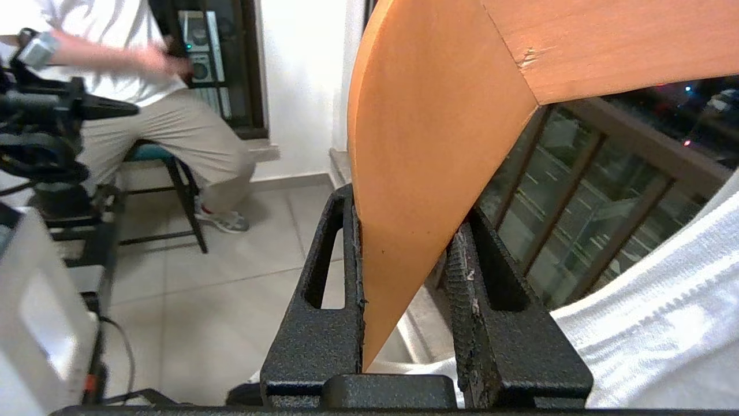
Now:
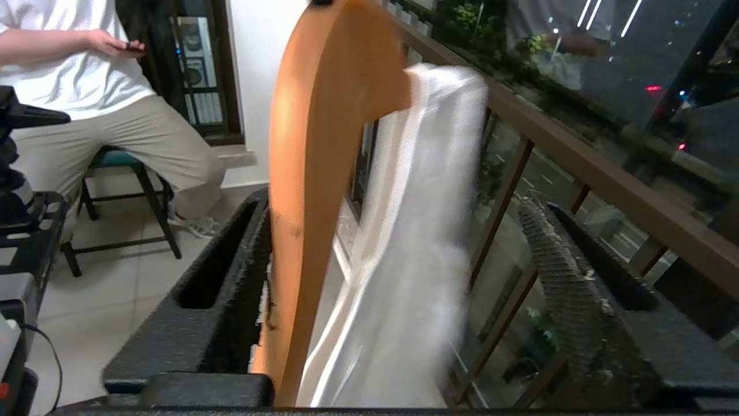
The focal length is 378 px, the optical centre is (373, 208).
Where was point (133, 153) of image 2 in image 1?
[166, 146]
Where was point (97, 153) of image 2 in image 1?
[132, 147]
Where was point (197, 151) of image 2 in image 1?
[229, 145]
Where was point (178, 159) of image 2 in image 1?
[211, 152]
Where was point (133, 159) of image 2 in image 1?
[166, 153]
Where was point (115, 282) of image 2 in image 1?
[144, 276]
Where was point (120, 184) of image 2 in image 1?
[147, 177]
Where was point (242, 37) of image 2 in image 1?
[269, 30]
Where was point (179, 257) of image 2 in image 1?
[205, 252]
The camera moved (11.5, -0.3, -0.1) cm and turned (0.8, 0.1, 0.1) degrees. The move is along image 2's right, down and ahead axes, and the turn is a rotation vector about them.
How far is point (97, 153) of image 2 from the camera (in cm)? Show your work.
Match in image 1: (132, 147)
Lens distortion: small
With the camera's turn undone = (132, 147) rotated by (-0.8, -0.1, -0.1) degrees = (131, 153)
Disparity in x = 131 − 97 = 34 px
Pixels from centre = 131 − 373 = -242 px
Depth = (focal length × move right − pixels from centre × move ahead) / disparity = (378 × 11.5 − (-242) × (-0.1)) / 34 = (4347 − 24.2) / 34 = 4322.8 / 34 = 127.1 cm
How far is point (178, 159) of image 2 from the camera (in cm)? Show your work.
Match in image 1: (211, 152)
Lens distortion: small
With the camera's turn undone = (211, 152) rotated by (-0.8, -0.1, -0.1) degrees = (210, 158)
Disparity in x = 210 − 178 = 32 px
Pixels from centre = 210 − 373 = -163 px
Depth = (focal length × move right − pixels from centre × move ahead) / disparity = (378 × 11.5 − (-163) × (-0.1)) / 32 = (4347 − 16.3) / 32 = 4330.7 / 32 = 135.3 cm
